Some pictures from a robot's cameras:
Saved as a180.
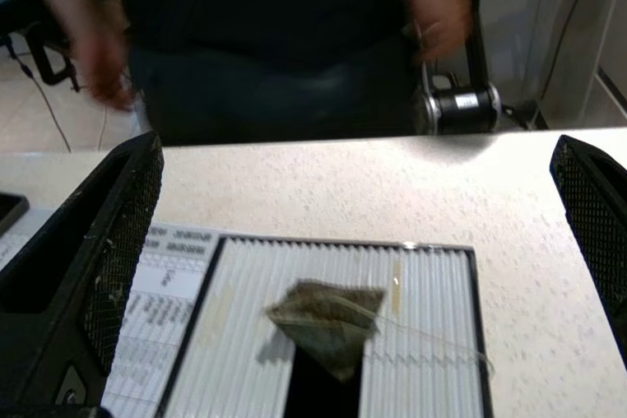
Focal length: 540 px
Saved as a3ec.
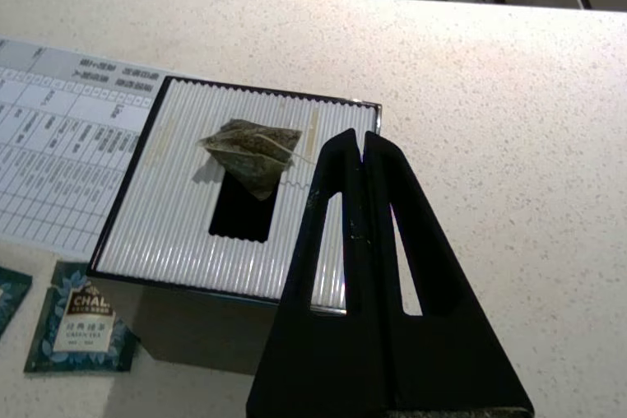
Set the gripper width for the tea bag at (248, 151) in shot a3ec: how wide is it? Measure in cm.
4.1 centimeters
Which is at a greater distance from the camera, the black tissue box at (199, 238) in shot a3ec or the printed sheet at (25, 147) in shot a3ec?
the printed sheet
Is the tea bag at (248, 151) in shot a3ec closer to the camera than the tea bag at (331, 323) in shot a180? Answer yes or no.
no
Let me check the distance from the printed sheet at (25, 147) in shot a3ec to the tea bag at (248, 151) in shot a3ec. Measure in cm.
30.1 centimeters
